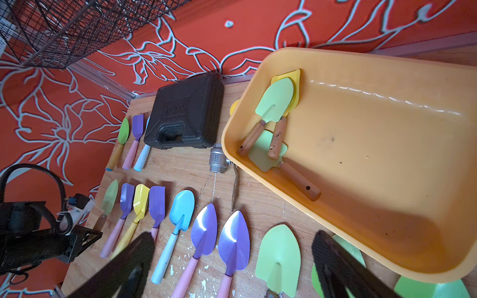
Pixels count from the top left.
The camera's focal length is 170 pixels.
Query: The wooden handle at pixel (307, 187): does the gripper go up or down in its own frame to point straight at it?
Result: down
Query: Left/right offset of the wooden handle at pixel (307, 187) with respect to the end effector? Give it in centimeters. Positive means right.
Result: +12.3
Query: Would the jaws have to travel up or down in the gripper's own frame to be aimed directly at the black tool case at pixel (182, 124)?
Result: down
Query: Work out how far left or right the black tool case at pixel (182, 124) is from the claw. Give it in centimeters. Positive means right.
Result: -13.6
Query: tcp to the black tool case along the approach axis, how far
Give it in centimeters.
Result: 35.2
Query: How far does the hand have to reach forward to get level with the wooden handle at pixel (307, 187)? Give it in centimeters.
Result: 16.1
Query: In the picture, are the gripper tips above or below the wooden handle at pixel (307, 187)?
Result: below
